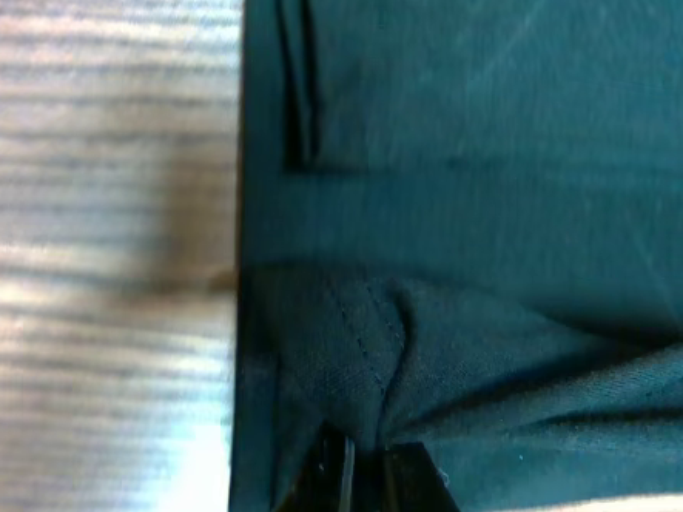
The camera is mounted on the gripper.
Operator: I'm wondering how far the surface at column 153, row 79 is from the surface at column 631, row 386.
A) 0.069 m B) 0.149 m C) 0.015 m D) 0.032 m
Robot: B) 0.149 m
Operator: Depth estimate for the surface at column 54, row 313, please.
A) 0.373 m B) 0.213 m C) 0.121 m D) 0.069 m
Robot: C) 0.121 m
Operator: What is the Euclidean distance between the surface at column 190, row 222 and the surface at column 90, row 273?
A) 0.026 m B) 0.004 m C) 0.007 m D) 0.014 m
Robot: A) 0.026 m
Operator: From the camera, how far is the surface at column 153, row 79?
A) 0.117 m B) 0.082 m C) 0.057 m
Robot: A) 0.117 m
